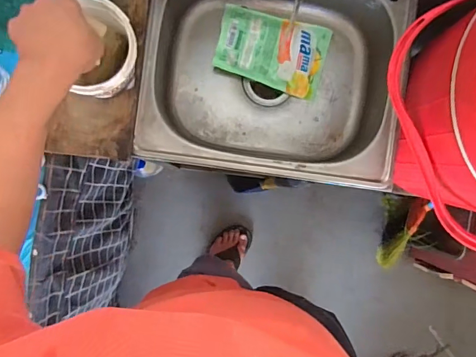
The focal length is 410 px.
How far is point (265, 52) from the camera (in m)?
0.817
